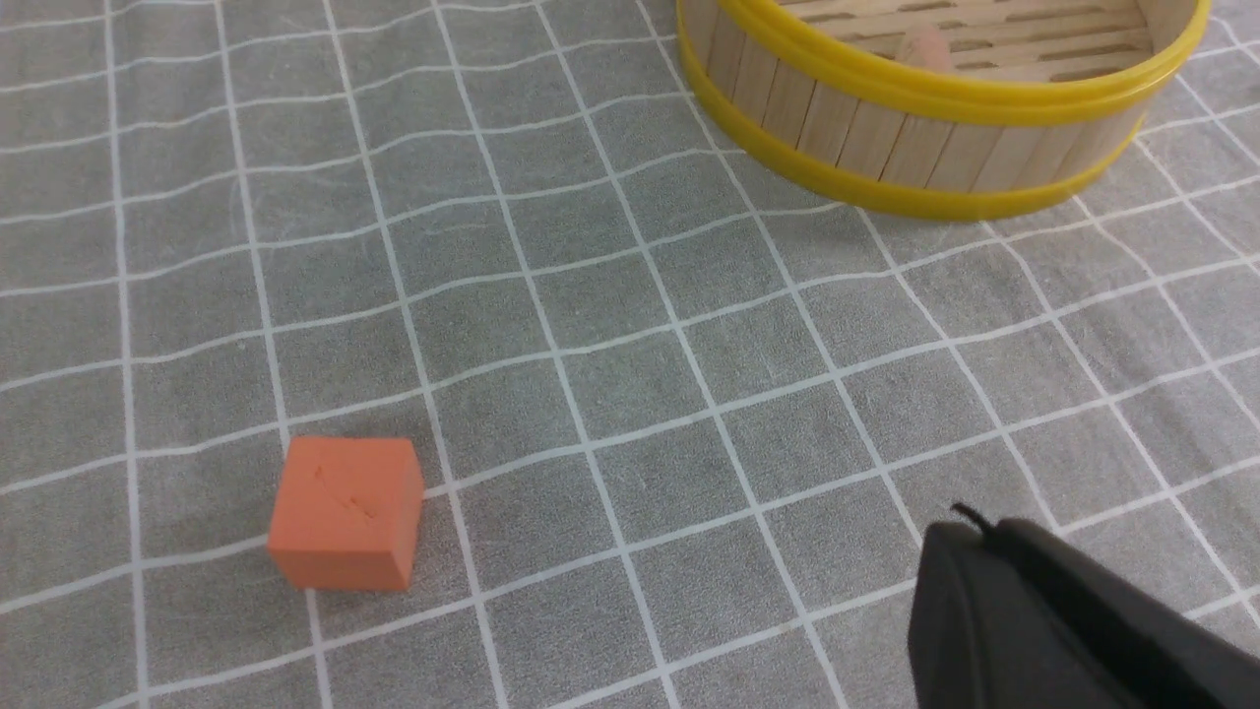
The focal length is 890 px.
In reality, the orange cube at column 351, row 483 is four centimetres wide.
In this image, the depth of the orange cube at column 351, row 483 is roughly twenty-six centimetres.
